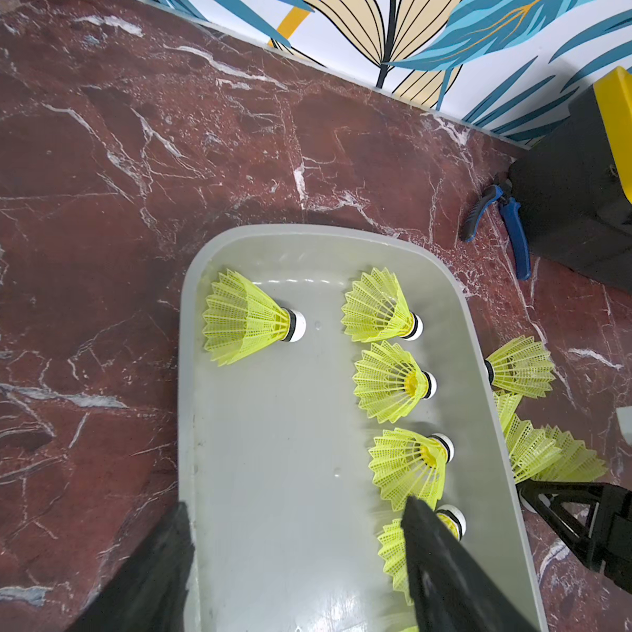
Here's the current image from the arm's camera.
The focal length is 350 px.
[INFO] the lone shuttlecock at (246, 319) distance (gripper tips) (millimetres): 155
